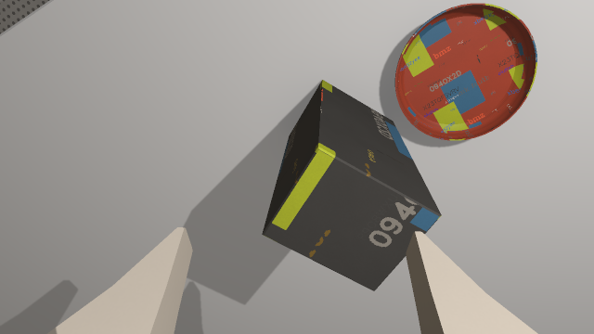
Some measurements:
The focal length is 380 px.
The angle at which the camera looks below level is 65°.
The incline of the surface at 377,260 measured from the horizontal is 0°.
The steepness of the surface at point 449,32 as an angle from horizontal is 0°.
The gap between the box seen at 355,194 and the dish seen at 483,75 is 0.4 in.
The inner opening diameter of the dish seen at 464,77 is 3.7 in.
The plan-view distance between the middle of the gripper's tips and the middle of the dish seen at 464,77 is 4.2 in.
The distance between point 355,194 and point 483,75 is 6.8 in.
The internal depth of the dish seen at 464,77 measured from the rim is 0.5 in.
